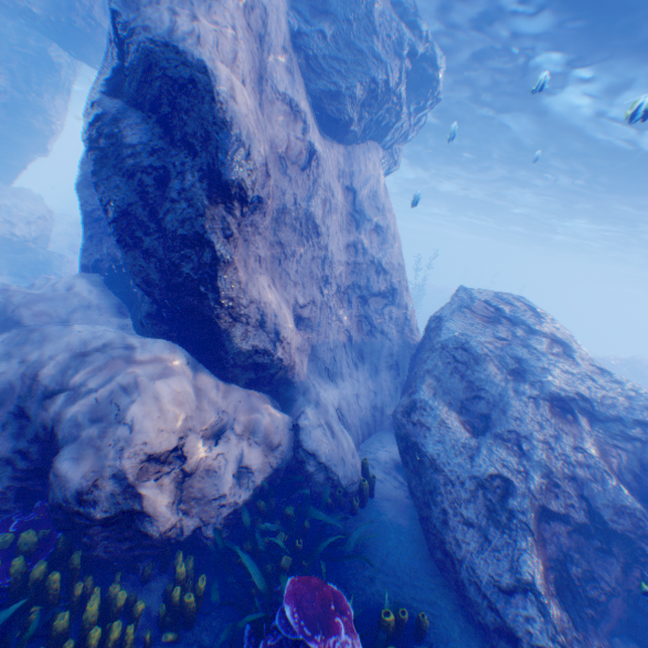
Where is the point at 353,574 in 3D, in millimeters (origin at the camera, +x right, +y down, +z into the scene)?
(437, 3632, 5217)

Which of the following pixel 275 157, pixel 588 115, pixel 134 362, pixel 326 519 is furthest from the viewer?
pixel 588 115

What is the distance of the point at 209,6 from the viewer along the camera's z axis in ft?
17.3

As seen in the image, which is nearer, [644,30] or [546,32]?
[644,30]

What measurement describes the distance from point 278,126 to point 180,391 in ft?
17.6

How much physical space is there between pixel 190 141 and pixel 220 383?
3.67 meters

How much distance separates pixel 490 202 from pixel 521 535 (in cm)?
3054

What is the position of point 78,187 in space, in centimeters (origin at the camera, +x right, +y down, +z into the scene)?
(-582, -327, 844)

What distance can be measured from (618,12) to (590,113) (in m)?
5.20

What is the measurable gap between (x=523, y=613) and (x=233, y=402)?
4.98 m

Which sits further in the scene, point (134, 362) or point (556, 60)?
point (556, 60)

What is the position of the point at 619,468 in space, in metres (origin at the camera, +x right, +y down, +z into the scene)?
(5.51, 2.68, 6.53)

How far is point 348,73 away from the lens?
810cm

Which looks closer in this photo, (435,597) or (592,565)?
(435,597)

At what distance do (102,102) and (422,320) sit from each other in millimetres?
34064

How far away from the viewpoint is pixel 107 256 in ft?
25.8

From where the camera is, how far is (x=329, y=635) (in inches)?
147

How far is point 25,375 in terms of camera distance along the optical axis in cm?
457

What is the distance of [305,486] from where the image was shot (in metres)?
5.84

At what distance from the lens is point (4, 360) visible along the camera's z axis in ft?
15.6

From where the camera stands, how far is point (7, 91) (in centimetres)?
1503

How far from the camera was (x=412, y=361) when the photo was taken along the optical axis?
947 centimetres

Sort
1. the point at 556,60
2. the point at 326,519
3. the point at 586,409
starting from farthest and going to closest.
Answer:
the point at 556,60 → the point at 586,409 → the point at 326,519
